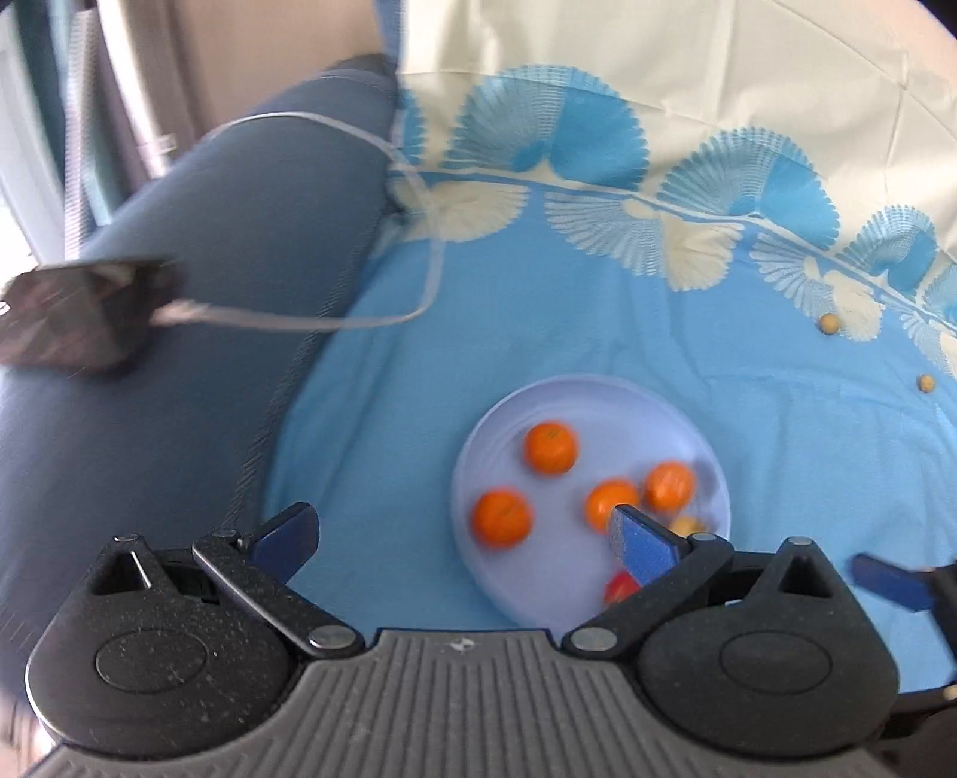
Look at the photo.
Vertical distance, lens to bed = 28.0 cm
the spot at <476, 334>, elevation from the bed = 0.0 cm
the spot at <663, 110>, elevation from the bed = 14.6 cm
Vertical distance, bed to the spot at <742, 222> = 4.5 cm
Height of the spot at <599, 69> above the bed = 18.0 cm
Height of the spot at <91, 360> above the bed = 16.0 cm
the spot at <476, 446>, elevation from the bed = 1.8 cm
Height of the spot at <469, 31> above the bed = 21.2 cm
